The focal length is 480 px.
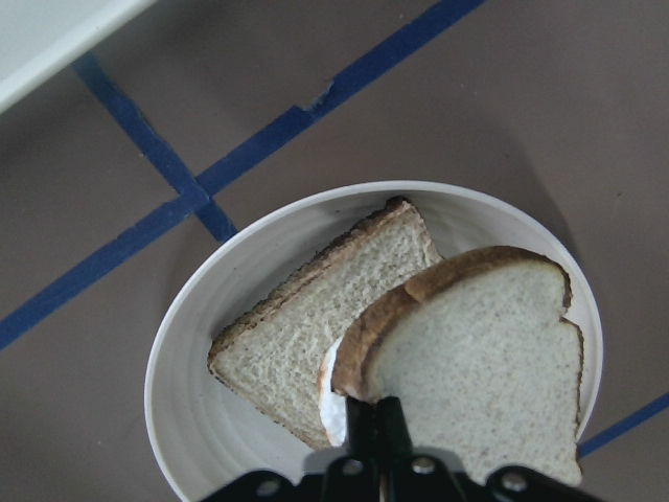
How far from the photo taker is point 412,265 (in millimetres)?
192

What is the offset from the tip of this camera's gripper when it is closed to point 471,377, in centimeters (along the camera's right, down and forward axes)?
(3.7, -1.3, 1.5)

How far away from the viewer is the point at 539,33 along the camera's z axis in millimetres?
188

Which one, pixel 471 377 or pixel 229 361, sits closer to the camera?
pixel 471 377

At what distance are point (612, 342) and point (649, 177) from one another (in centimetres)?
8.6

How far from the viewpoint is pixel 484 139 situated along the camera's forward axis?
20.0 cm

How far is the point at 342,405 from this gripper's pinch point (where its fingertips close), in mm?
42

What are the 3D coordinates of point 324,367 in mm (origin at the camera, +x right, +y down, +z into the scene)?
(-7, 50, 202)

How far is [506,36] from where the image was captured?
0.187 m

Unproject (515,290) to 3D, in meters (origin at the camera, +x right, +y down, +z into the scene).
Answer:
(0.062, 0.015, 0.170)

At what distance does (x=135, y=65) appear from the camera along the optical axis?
0.174 metres

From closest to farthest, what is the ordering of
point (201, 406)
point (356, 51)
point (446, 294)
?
point (446, 294) → point (356, 51) → point (201, 406)

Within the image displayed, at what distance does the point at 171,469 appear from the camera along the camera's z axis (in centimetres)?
20.7

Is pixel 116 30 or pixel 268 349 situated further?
pixel 268 349

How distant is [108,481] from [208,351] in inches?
3.73

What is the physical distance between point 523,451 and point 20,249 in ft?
0.706

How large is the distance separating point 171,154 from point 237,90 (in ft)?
0.116

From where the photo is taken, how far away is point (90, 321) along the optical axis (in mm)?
207

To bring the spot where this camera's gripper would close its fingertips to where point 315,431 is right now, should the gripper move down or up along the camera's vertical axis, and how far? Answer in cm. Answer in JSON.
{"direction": "down", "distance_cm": 2.2}

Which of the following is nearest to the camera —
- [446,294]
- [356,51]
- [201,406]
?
[446,294]

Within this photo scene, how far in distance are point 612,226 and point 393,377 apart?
0.134 m

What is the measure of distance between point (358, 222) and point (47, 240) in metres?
0.124

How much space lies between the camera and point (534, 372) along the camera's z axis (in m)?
0.183

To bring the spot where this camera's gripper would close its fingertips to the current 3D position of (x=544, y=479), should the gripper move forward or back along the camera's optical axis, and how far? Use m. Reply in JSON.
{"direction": "back", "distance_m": 0.054}

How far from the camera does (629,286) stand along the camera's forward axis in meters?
0.235

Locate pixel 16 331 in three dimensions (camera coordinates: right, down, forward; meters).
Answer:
(-0.138, 0.035, 0.204)

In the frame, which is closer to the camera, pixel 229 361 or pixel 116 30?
pixel 116 30
